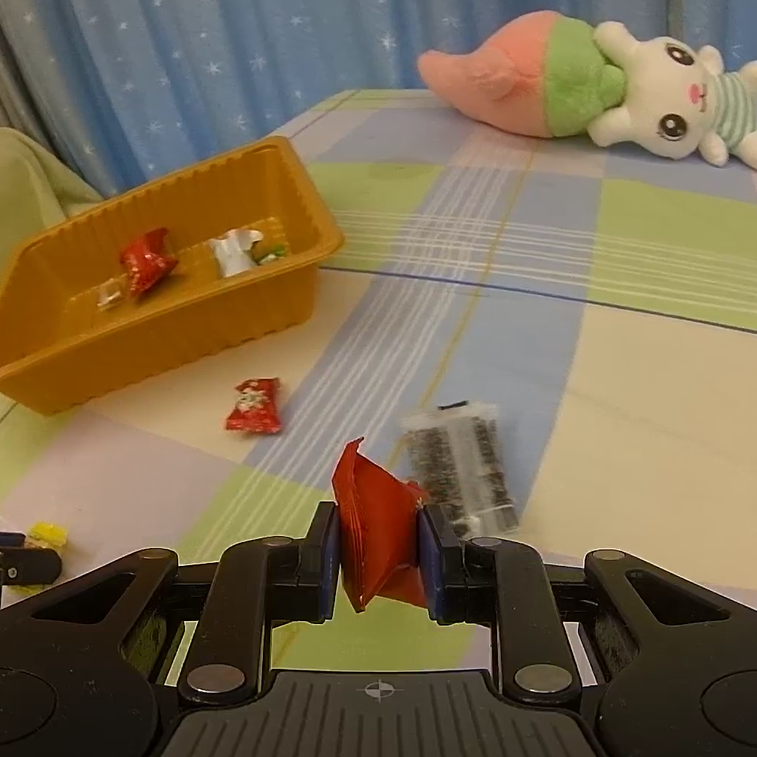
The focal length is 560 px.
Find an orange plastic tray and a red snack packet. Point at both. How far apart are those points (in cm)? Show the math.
Orange plastic tray: pixel (141, 343), depth: about 32.6 cm
Red snack packet: pixel (253, 414), depth: about 30.1 cm
Difference in the image plane: about 9.0 cm
Depth difference = 32.6 - 30.1 = 2.5 cm
Total distance = sqrt(difference in the image plane^2 + depth difference^2) = sqrt(9.0^2 + 2.5^2) = 9.3 cm
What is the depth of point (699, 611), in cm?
6.9
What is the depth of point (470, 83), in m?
0.49
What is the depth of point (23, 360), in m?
0.29
